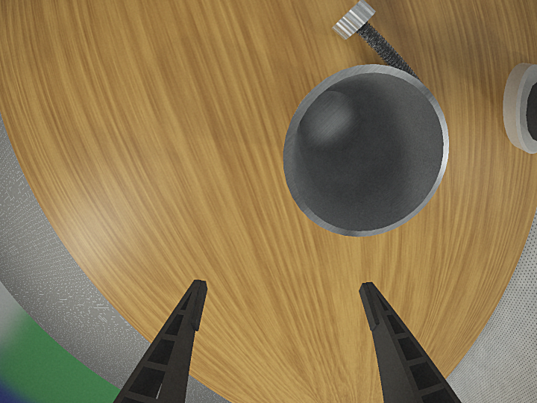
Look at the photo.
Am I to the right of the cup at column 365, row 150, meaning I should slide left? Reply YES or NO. NO.
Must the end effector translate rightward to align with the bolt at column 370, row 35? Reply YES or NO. YES.
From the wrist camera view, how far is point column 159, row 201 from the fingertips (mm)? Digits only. 141
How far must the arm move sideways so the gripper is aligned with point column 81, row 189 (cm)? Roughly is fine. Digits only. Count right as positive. -19
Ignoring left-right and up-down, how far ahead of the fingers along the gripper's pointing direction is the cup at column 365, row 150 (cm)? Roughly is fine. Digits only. 8
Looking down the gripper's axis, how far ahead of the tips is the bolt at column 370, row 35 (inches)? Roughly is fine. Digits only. 3
